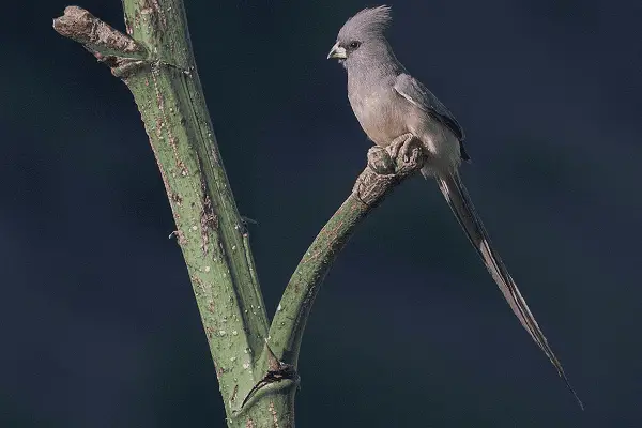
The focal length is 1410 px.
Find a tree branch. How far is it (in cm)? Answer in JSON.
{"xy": [333, 246], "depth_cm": 87.5}
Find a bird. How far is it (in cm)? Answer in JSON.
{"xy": [433, 131], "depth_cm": 101.4}
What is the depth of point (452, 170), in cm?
103.7
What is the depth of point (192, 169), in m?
0.878
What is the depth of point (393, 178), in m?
0.885
